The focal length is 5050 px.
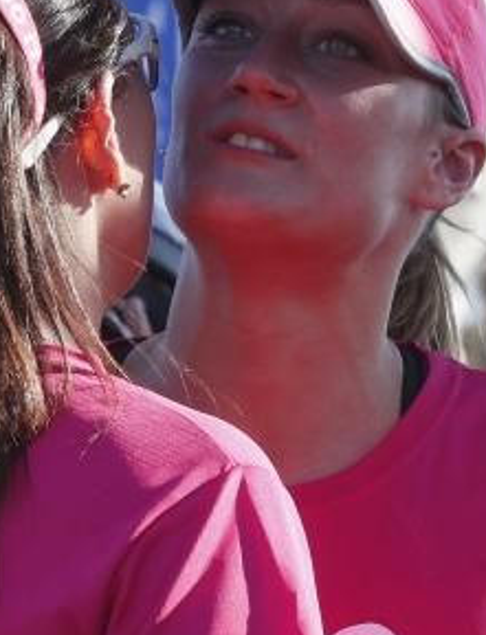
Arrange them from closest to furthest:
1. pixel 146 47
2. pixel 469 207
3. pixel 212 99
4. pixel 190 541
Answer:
pixel 190 541 < pixel 146 47 < pixel 212 99 < pixel 469 207

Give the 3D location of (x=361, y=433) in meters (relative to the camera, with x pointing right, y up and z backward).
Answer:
(0.12, -0.11, -4.91)

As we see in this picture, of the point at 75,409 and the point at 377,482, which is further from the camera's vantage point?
the point at 377,482

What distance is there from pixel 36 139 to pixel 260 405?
4.48 ft

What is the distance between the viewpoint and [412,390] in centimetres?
503

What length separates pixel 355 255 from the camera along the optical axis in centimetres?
496

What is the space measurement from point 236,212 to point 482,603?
0.46 meters

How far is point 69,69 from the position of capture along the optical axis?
3801 mm

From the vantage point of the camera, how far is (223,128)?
4845 millimetres

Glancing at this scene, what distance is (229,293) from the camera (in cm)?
498

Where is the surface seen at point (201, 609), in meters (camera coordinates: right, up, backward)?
(-0.03, -0.19, -3.30)

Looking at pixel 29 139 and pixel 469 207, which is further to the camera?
pixel 469 207

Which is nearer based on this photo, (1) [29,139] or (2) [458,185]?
(1) [29,139]

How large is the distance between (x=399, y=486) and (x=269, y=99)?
0.40 m

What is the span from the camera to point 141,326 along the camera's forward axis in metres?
5.75

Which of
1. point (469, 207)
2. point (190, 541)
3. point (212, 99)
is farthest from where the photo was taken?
point (469, 207)

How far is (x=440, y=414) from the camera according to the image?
4.90 m

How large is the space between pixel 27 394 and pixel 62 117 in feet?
1.20

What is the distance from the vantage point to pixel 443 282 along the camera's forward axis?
226 inches

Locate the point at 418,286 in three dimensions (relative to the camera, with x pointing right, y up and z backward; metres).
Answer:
(0.20, 0.03, -5.66)

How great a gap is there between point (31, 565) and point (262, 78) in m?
1.54

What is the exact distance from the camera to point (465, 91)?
17.0ft

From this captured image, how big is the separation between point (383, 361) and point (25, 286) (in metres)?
1.55
